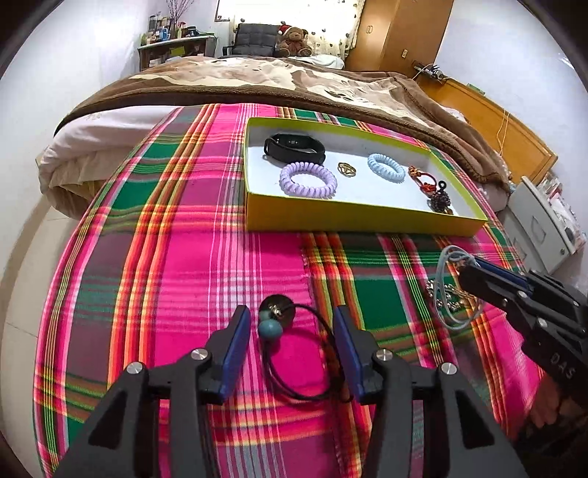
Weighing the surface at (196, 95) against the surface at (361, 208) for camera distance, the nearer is the surface at (361, 208).
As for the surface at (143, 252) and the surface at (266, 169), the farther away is the surface at (266, 169).
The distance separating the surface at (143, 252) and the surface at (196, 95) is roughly 461 mm.
